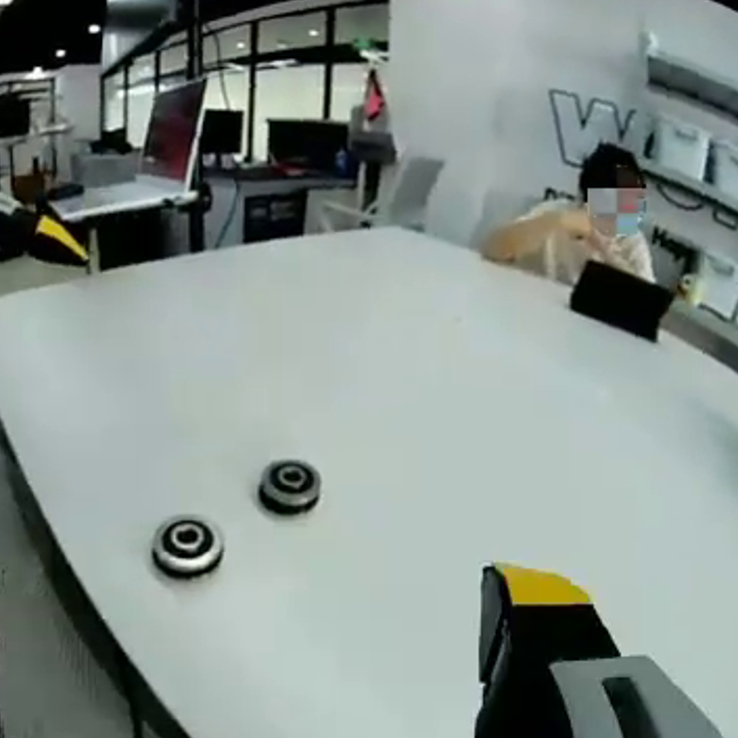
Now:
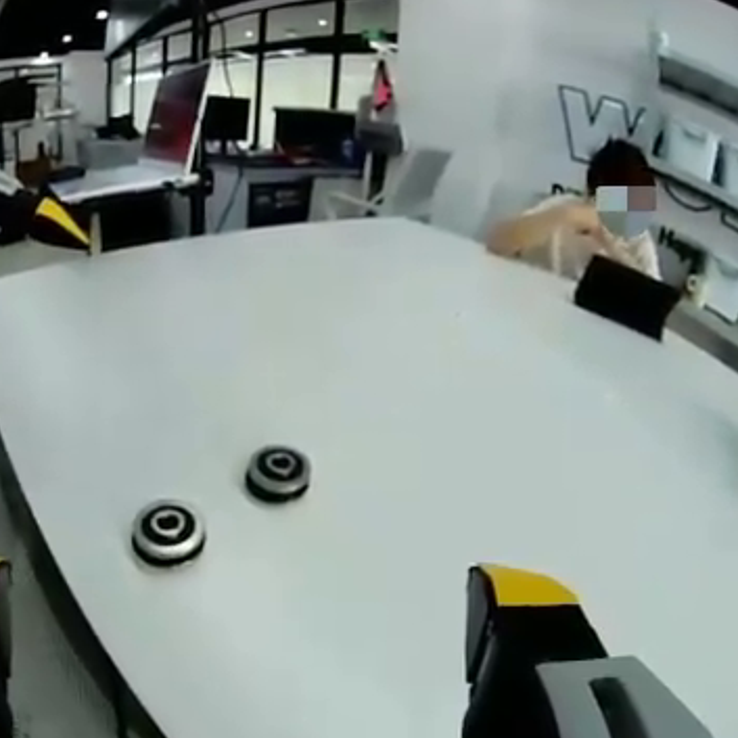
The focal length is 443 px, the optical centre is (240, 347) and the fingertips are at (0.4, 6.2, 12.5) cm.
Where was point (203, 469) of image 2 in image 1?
[215, 484]
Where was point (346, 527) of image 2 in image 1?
[356, 536]
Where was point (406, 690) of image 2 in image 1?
[420, 693]
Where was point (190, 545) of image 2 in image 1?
[209, 558]
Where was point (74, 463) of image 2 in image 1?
[89, 480]
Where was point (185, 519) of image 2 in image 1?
[203, 533]
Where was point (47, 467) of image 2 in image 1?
[59, 484]
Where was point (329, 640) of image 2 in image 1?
[345, 646]
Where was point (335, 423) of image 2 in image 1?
[341, 436]
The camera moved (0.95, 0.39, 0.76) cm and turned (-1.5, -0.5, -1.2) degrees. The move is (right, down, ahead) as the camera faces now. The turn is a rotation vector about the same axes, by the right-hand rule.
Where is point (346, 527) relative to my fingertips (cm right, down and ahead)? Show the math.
In image 1: (356, 536)
Lens distortion: too large to triangulate
Depth by eye ≈ 26.5 cm
Right of the camera ≈ 6.8 cm
Down from the camera ≈ 11.7 cm
From the fingertips = (right, down, depth) - fingertips = (6.8, 11.7, 26.5) - (0.4, 6.2, 12.5) = (6.4, 5.5, 14.0) cm
Between the fingers? no
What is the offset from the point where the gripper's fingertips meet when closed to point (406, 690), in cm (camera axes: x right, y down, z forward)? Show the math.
In image 1: (420, 693)
Lens distortion: too large to triangulate
Depth by eye ≈ 16.4 cm
Right of the camera ≈ 8.5 cm
Down from the camera ≈ 17.6 cm
From the fingertips = (right, down, depth) - fingertips = (8.5, 17.6, 16.4) - (0.4, 6.2, 12.5) = (8.1, 11.4, 3.9) cm
Between the fingers? no
